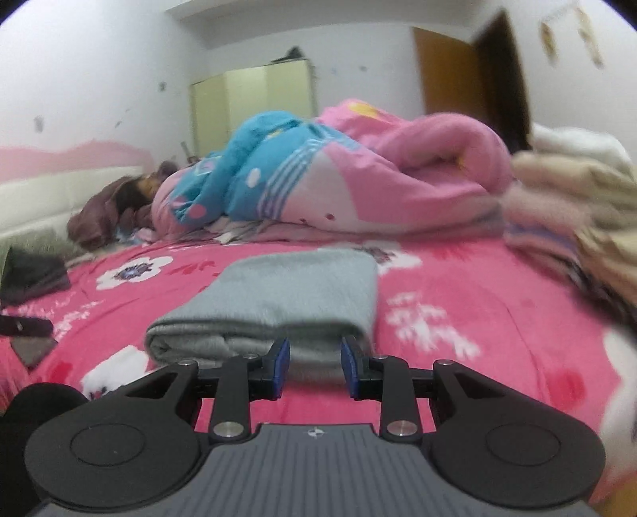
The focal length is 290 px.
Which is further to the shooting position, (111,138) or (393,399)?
(111,138)

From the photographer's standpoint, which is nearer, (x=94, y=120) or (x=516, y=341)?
(x=516, y=341)

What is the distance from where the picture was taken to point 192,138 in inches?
92.05

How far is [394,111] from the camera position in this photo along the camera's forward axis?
8.181 ft

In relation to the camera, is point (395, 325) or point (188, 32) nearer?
point (395, 325)

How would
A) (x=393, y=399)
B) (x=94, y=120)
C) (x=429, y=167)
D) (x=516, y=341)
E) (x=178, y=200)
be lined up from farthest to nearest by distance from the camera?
1. (x=94, y=120)
2. (x=178, y=200)
3. (x=429, y=167)
4. (x=516, y=341)
5. (x=393, y=399)

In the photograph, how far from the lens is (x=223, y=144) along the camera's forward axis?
233.0 cm

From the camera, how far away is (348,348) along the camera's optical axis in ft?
0.377

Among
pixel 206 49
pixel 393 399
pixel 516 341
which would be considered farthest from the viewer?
pixel 206 49

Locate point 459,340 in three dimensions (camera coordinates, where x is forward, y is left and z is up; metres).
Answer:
(0.282, -0.153, -0.073)

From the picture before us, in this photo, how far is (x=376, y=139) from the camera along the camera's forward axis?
737 millimetres

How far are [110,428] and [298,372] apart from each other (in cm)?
20.9

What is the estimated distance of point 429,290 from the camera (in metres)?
0.420

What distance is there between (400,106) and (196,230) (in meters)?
2.402

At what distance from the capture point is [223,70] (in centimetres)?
250.2

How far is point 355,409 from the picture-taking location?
21.9 cm

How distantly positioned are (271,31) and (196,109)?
120.9 centimetres

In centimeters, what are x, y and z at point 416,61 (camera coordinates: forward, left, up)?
(227.0, -101.2, 208.8)

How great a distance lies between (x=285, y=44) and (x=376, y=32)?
93.7cm

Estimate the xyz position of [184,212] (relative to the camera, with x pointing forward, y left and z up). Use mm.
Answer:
(940, 451, 205)

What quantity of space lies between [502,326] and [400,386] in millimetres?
289

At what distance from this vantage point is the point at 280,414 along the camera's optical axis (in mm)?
221

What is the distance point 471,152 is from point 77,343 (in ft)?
2.942
